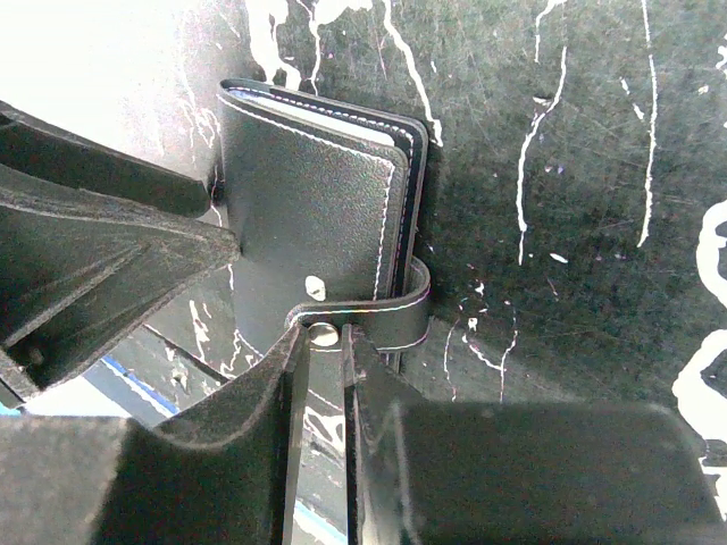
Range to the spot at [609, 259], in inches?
Around 4.8 in.
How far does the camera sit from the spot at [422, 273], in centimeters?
Its depth is about 14.9 cm.
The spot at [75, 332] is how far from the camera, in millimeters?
Around 155 mm.
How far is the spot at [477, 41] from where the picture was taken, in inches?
4.6 in.
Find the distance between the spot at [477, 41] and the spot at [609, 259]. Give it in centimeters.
I get 6.1 cm.
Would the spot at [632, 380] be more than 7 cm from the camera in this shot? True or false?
True
